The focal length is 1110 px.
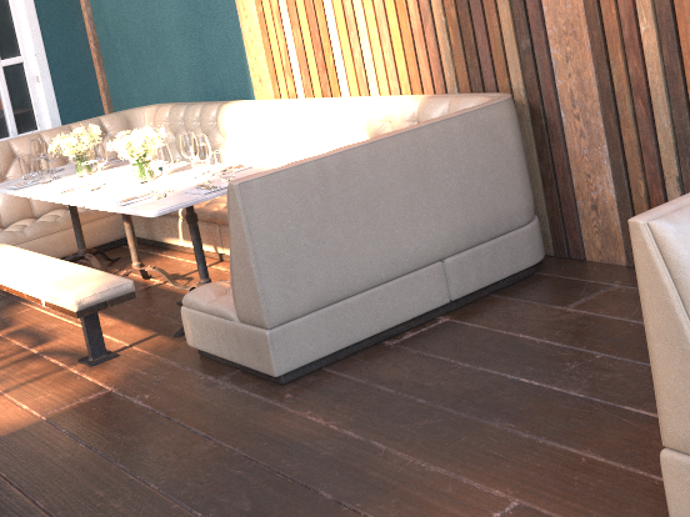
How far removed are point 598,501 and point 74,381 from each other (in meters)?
2.69

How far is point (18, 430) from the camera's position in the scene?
15.3ft

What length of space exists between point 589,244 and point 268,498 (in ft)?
7.82

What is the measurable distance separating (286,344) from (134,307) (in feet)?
6.06

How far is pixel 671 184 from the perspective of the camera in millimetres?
4843

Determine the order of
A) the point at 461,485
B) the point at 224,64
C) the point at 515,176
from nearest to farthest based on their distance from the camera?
the point at 461,485 → the point at 515,176 → the point at 224,64

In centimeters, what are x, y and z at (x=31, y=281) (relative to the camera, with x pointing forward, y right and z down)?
(545, -154, 11)

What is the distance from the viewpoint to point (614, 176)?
509 centimetres

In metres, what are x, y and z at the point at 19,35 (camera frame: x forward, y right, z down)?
(9.02, -2.73, -1.86)

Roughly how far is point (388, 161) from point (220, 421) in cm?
130

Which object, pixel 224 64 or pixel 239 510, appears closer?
pixel 239 510

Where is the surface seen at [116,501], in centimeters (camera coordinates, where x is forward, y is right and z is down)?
(383, -77, 81)

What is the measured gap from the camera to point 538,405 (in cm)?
394

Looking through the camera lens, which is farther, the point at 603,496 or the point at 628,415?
the point at 628,415

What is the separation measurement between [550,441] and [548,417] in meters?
0.18

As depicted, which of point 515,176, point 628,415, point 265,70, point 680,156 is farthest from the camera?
point 265,70

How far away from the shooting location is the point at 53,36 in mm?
9159

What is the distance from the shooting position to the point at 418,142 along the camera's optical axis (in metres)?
4.84

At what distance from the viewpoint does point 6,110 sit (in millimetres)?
9032

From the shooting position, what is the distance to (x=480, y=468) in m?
3.57

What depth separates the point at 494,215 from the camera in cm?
513

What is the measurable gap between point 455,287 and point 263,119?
2408 mm

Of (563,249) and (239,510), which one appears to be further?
(563,249)
